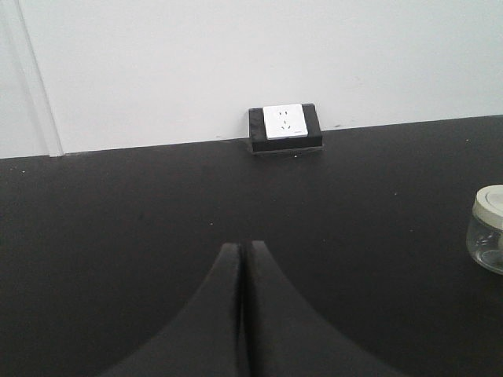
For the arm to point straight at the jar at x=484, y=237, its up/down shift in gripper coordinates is 0.155 meters down.
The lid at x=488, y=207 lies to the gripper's right.
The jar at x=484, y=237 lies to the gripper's right.
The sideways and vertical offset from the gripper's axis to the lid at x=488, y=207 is 0.265 meters to the right and 0.119 meters down.
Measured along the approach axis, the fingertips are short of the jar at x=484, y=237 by 0.263 meters.
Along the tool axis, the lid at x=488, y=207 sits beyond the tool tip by 0.265 meters.
